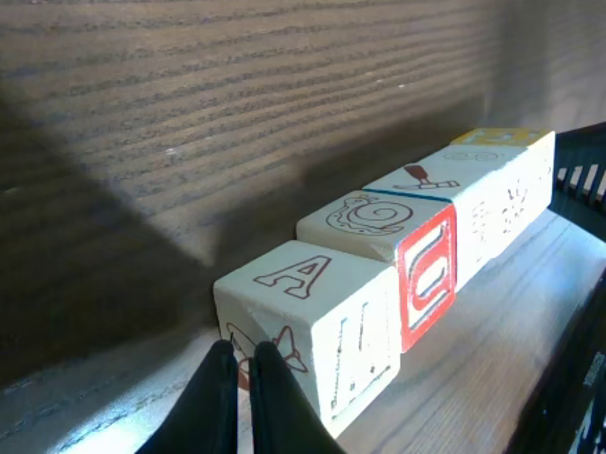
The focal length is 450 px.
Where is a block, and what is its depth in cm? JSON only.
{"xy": [307, 300], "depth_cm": 9.3}
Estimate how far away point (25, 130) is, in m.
0.07
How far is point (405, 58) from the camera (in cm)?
15.1
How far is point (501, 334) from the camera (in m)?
0.26
